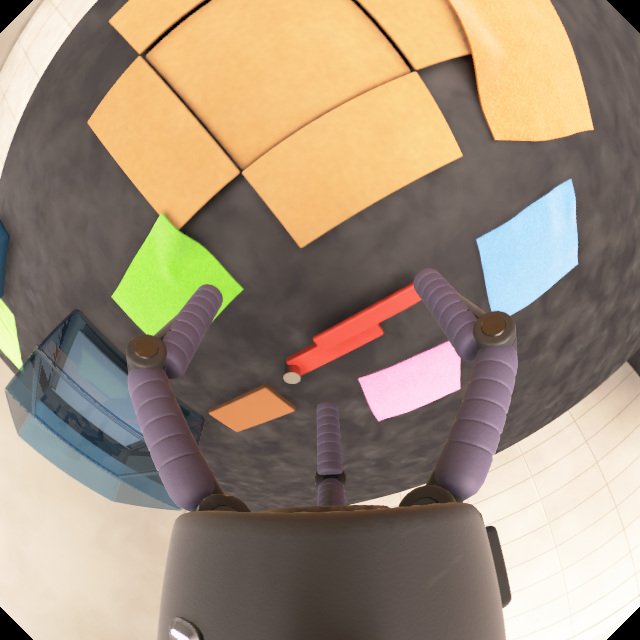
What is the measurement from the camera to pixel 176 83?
0.323 ft

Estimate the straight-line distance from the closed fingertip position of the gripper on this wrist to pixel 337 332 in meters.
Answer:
0.068

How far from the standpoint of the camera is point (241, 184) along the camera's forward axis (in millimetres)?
151

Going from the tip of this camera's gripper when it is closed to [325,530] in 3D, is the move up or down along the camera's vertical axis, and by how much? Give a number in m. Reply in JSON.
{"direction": "down", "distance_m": 0.021}

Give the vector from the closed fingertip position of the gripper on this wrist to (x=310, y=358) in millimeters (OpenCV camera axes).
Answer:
(-9, 26, 100)

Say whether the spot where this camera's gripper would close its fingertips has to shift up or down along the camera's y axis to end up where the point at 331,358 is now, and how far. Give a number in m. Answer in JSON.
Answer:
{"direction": "down", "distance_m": 0.026}

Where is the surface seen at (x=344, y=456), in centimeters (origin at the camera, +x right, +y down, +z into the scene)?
(3.8, 21.4, 36.5)

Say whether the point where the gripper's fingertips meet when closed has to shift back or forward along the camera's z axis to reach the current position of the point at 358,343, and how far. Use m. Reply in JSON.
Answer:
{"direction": "forward", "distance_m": 0.090}

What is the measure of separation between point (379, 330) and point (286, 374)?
0.090 metres

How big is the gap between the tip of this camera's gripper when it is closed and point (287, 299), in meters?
0.082

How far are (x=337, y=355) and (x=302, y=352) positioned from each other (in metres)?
0.031

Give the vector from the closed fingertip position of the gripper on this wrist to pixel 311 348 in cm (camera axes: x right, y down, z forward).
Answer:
(-0.8, 1.6, 9.5)

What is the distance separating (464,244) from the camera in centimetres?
17.6

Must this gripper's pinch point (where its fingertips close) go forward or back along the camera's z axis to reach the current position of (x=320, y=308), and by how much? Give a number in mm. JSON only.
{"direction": "forward", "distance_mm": 79}

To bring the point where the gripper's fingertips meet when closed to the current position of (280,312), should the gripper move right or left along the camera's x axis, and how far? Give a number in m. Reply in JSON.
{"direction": "left", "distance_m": 0.033}

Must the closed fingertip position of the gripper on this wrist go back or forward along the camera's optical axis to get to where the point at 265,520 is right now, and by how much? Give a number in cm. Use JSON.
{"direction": "back", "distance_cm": 10.0}

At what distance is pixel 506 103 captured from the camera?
0.106 meters

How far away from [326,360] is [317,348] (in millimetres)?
17

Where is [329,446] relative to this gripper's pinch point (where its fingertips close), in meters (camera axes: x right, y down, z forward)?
(0.005, 0.062, 0.002)

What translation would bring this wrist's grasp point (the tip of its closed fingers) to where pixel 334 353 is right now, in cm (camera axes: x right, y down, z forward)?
(1.2, 2.1, 9.7)
